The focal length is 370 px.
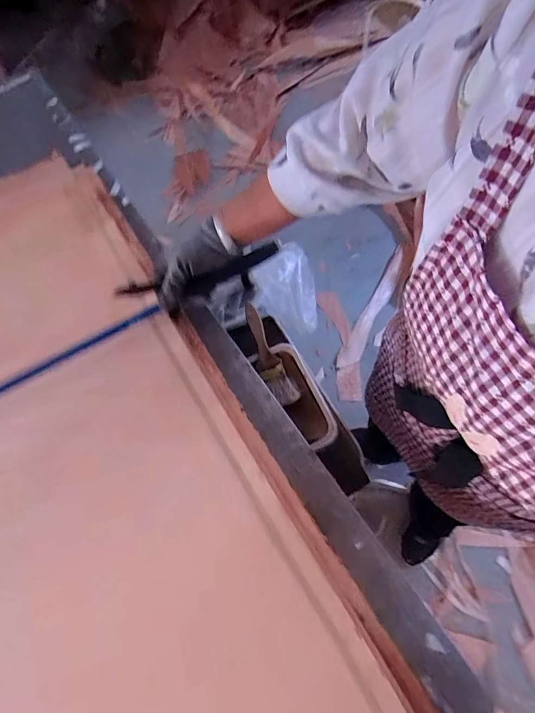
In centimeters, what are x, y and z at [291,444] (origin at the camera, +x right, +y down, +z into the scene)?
(3.0, 10.9, 46.1)

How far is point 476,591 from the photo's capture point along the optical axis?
1038 millimetres

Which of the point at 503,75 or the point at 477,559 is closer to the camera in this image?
the point at 503,75

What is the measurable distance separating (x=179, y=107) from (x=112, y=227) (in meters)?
1.624

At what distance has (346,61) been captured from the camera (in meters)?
1.974

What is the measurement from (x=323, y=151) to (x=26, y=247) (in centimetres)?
50.1

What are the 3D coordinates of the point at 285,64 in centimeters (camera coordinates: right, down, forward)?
(9.3, -149.7, 190.2)

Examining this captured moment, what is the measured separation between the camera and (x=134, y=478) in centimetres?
45.5

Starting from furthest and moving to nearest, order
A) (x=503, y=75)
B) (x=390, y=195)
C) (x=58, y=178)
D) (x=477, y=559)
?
(x=477, y=559) → (x=58, y=178) → (x=390, y=195) → (x=503, y=75)

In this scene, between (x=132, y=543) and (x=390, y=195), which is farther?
(x=132, y=543)

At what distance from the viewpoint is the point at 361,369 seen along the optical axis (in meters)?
1.327

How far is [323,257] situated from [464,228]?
133.7 cm

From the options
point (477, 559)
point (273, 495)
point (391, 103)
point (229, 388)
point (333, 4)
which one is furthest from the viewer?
point (333, 4)

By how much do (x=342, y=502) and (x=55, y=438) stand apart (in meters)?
0.358

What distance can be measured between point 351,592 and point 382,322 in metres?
1.117

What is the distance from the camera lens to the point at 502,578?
1.045m

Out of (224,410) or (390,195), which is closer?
(390,195)

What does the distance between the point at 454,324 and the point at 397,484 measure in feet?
3.297

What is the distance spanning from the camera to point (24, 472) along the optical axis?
0.451 m

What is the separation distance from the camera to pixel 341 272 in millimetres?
1515

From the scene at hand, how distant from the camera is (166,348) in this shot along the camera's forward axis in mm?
484

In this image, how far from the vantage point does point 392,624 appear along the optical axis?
0.383 meters

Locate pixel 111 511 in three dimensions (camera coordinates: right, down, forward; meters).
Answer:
(-0.187, 0.186, 0.445)
